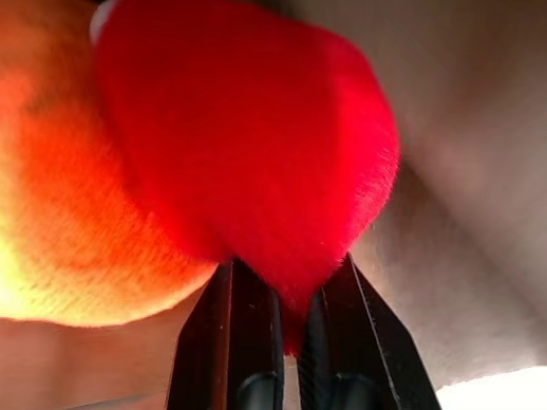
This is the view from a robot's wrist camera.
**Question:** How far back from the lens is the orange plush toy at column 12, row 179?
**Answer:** roughly 8.6 cm

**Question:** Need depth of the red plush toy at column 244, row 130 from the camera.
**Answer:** roughly 7.4 cm

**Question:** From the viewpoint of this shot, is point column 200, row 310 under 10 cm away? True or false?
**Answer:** true

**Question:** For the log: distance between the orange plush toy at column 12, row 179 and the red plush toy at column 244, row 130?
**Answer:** roughly 5.3 cm

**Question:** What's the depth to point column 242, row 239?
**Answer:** roughly 6.9 cm

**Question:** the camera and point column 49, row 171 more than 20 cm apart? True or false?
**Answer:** false

